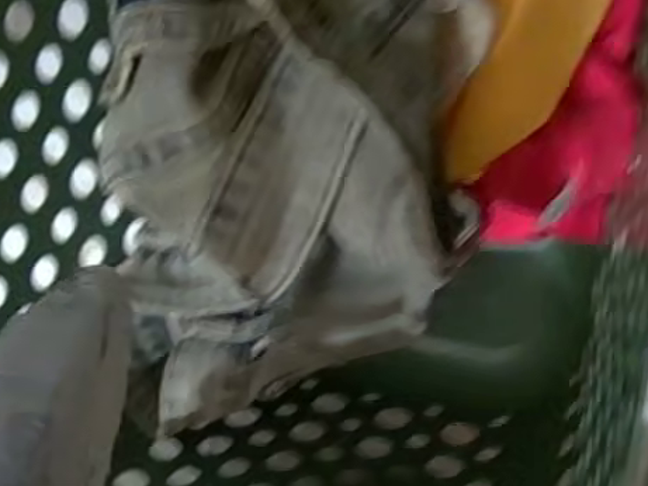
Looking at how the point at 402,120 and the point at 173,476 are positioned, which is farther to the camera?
the point at 173,476

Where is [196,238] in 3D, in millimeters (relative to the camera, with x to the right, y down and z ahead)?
(-50, -1, 358)

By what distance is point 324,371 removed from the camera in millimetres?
539

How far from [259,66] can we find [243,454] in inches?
8.49

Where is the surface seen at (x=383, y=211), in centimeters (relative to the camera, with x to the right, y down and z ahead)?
(2.2, -1.1, 32.7)

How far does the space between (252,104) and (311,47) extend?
2.31 inches

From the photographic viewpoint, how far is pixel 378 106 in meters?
0.309

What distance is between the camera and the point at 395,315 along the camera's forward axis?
1.409ft

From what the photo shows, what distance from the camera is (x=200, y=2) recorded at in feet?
1.053

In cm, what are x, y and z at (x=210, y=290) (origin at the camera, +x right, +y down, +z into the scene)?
(-5.3, 2.3, 43.2)

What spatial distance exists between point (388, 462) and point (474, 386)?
94 millimetres

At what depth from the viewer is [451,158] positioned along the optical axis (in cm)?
35.3

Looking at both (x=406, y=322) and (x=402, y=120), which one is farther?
(x=406, y=322)

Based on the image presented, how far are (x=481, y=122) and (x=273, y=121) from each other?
8.3cm

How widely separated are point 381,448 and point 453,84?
215mm

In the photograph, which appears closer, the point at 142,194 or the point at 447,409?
the point at 142,194

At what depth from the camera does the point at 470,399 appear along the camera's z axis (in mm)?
519

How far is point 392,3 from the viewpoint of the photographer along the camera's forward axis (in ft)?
1.027

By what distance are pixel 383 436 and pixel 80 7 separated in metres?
0.266

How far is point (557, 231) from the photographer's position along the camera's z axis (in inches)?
17.95

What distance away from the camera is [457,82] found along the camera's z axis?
0.340m
